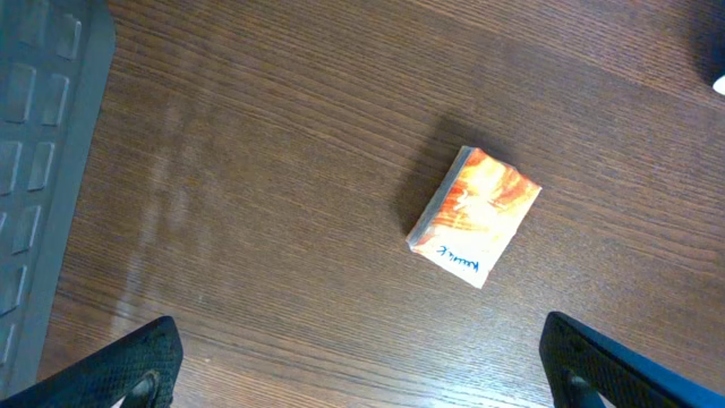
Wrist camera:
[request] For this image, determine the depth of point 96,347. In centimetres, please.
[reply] Roughly 26.5 centimetres
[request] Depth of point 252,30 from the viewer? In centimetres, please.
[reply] Roughly 24.1 centimetres
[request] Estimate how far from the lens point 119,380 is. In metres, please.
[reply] Roughly 0.072 metres
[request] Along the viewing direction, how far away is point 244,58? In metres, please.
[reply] Roughly 0.243 metres
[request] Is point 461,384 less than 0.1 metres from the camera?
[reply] No
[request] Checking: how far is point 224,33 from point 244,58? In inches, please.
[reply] Roughly 0.8 inches
